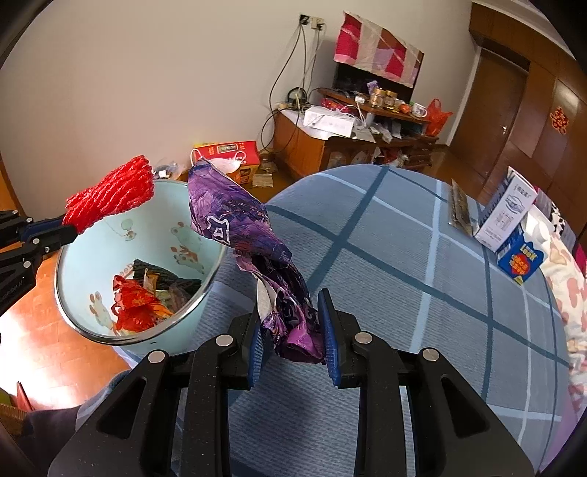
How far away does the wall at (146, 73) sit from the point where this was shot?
About 28.5 inches
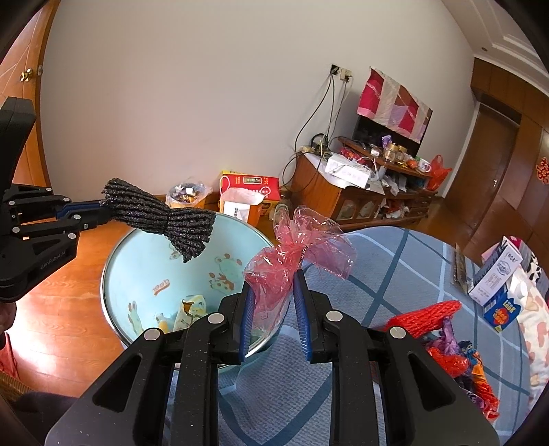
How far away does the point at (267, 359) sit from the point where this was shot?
About 6.3 inches
